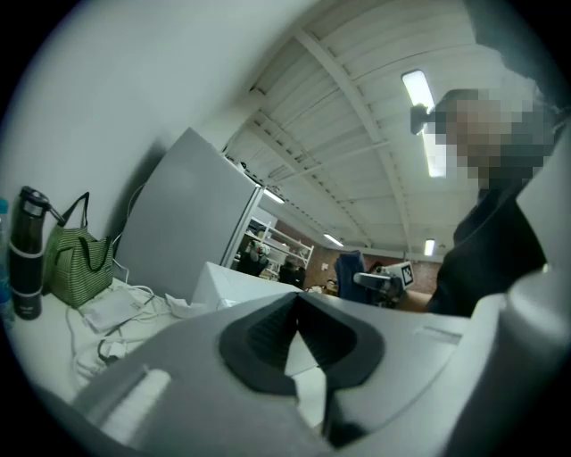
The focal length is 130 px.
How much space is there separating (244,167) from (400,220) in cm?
353.7

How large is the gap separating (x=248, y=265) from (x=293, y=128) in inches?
88.03

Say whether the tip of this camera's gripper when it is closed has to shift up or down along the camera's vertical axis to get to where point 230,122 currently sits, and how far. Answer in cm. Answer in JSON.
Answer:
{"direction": "up", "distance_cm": 113.7}

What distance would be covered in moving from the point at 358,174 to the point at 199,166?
7.784 ft

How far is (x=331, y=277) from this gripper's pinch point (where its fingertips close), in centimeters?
532.0

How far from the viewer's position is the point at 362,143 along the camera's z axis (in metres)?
1.565

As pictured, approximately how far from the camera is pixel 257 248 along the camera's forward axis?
79.01 inches

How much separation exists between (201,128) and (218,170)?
69.7 centimetres

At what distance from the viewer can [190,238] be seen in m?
0.553

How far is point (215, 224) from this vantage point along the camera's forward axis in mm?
641

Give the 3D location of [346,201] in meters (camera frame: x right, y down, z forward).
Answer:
(1.336, -0.617, 3.018)

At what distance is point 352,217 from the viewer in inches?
141.46

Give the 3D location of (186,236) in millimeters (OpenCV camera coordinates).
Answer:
(-482, 41, 536)

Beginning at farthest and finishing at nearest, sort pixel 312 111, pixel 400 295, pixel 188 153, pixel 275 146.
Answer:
pixel 275 146
pixel 312 111
pixel 188 153
pixel 400 295

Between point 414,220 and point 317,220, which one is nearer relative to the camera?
point 414,220

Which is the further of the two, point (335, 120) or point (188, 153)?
point (335, 120)

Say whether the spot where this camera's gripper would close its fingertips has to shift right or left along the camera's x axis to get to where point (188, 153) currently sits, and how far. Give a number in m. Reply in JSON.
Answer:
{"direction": "left", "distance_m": 0.479}

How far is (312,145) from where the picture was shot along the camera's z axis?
194.0 centimetres

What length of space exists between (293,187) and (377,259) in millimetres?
3837

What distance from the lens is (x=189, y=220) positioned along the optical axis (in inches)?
21.47

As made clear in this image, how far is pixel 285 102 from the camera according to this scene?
54.55 inches

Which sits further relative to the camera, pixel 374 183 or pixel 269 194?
pixel 269 194

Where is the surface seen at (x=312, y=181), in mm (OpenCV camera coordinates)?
(463, -933, 2647)

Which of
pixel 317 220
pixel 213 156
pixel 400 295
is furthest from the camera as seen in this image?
pixel 317 220

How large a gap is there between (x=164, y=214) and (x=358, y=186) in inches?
110.51

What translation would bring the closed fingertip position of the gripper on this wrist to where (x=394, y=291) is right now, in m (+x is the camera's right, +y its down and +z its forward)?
(0.252, 0.106, 0.157)

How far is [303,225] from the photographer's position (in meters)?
4.771
